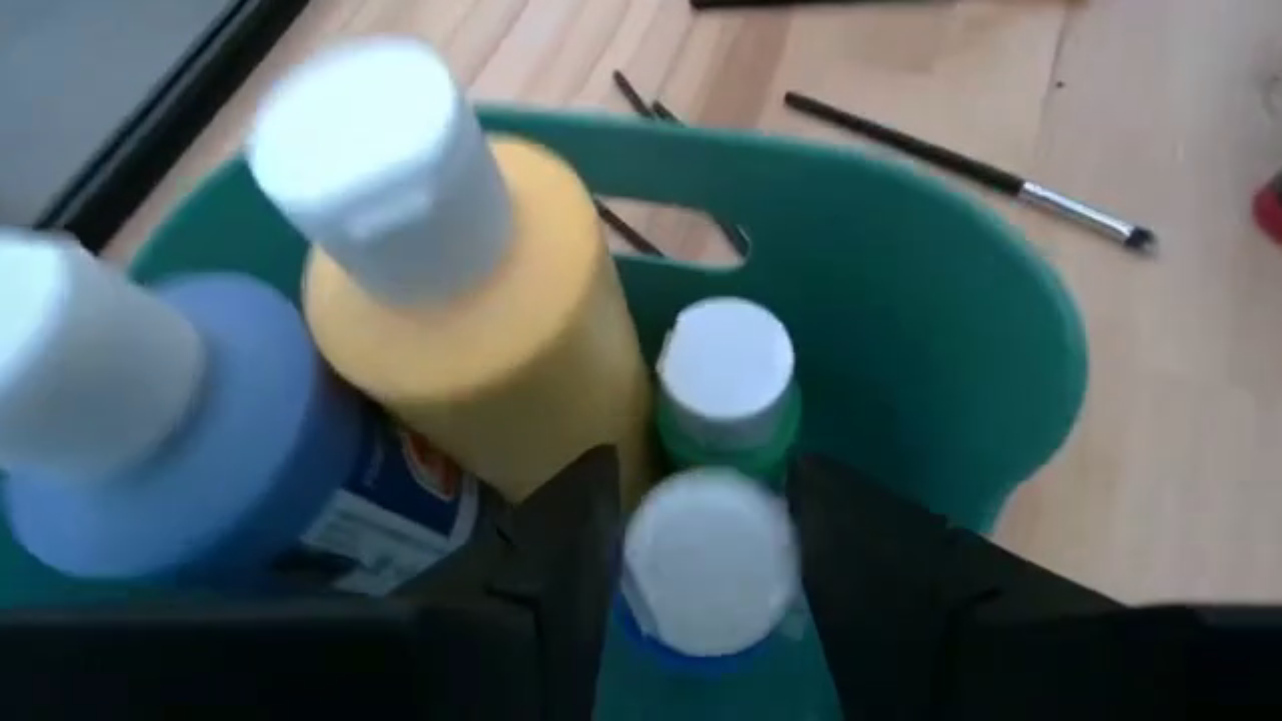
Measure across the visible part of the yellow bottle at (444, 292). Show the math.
Physical size ≈ 4.6 cm
Edges: (317, 340), (600, 234)
Apparent size = √((600 - 317)² + (340 - 234)²) = 302 px
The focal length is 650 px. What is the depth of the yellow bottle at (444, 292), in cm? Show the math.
Distance = focal length · physical size / apparent size = 650 · 4.6 / 302 = 9.9 cm
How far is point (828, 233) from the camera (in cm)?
14.0
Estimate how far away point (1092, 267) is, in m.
0.235
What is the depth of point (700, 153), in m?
0.135
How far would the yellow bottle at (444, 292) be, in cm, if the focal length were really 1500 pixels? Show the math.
Distance = focal length · physical size / apparent size = 1500 · 4.6 / 302 = 22.8 cm
